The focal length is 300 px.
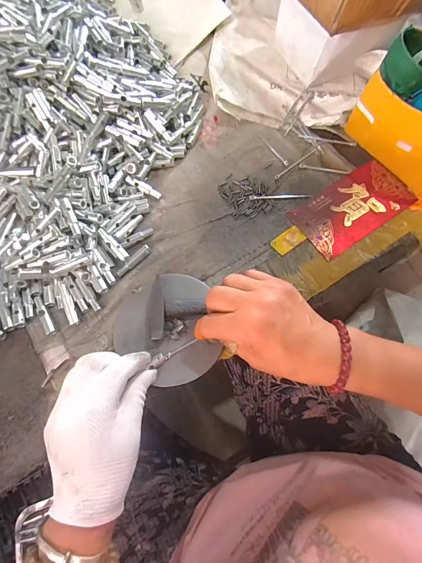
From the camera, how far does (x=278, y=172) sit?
17.07 inches

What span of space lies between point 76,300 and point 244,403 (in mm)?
306

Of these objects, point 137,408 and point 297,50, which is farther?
point 297,50

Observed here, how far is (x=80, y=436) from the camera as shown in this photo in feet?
0.806

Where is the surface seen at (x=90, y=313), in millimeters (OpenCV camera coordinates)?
(-143, 39, 355)

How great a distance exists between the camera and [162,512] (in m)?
0.420

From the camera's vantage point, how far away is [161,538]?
0.404 metres

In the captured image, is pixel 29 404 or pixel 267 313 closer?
pixel 267 313

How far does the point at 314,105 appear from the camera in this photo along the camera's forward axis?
477mm

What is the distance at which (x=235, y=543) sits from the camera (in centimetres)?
33.6

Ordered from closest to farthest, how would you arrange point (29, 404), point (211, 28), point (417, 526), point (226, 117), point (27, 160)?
point (417, 526)
point (29, 404)
point (27, 160)
point (226, 117)
point (211, 28)

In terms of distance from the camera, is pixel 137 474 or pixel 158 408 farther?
pixel 158 408

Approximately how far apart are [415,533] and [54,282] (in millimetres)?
412

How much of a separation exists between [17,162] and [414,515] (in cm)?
57.8

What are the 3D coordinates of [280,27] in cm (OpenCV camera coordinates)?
(11.7, -42.6, 49.8)

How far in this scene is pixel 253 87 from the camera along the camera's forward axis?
48.8cm

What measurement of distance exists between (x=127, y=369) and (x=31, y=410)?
131 millimetres

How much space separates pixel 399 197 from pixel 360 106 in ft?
0.456

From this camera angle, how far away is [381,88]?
0.371 meters

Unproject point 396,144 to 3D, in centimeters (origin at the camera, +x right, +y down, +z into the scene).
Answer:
(24.5, -18.1, 39.2)

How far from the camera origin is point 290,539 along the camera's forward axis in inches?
10.35

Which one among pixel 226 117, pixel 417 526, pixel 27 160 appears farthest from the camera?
pixel 226 117

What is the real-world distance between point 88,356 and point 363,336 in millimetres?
257
